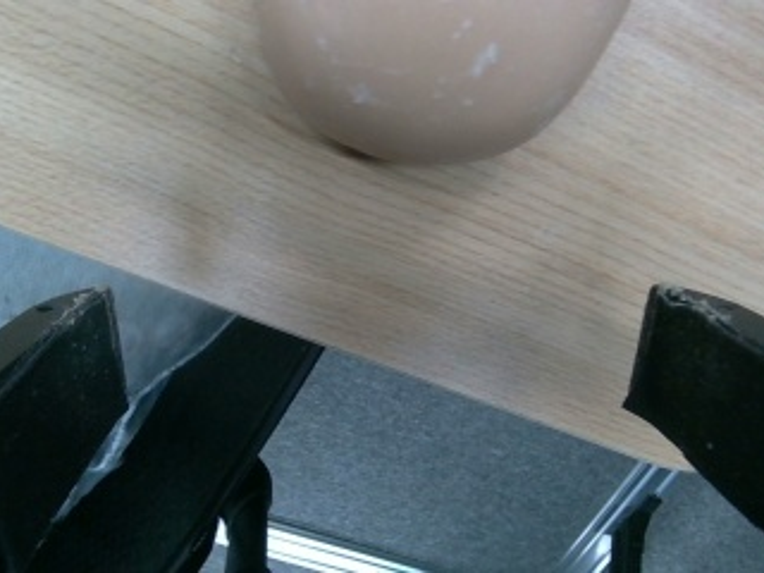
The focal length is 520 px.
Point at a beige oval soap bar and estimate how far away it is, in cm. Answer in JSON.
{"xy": [440, 72], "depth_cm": 7.2}
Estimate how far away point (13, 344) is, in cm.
6.7
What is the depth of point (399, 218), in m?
0.11
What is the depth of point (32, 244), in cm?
11.9
